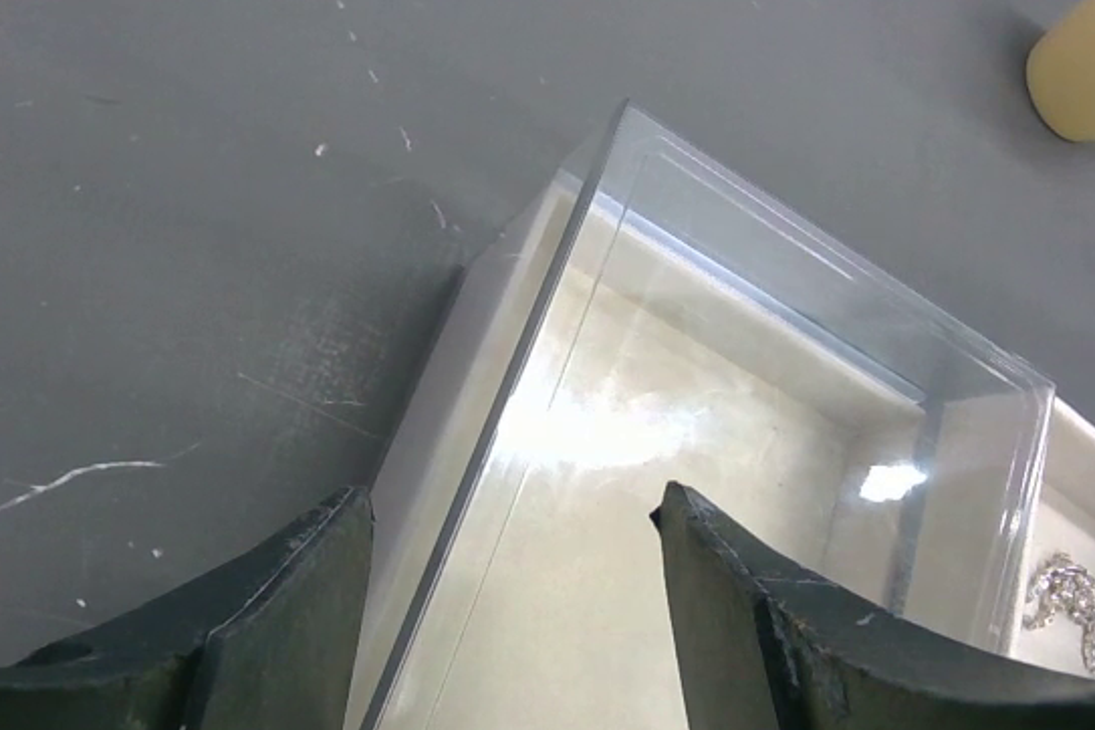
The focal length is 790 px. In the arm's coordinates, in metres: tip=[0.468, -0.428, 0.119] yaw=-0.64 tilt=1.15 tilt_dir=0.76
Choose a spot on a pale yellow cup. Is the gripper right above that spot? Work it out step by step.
Pale yellow cup: pixel (1087, 63)
Spot straight below the gripper: (405, 542)
Gap right in the image ≈ 0.316 m
Gap up in the image ≈ 0.230 m
Image right, in the arm's axes = (cos(yaw), sin(yaw)) = (cos(-0.64), sin(-0.64)) = (0.802, -0.597)
Image up, in the arm's axes = (-sin(yaw), cos(yaw)) = (0.597, 0.802)
Move = gap right · image right + gap up · image up = 0.316 · (0.802, -0.597) + 0.230 · (0.597, 0.802) = (0.391, -0.004) m
Target = tip + move = (0.468, -0.428) + (0.391, -0.004) = (0.859, -0.432) m
Length of the move = √(0.391² + (-0.004)²) = 0.391 m
Lined up (within 0.02 m)? 0.391 ≥ 0.02, so no
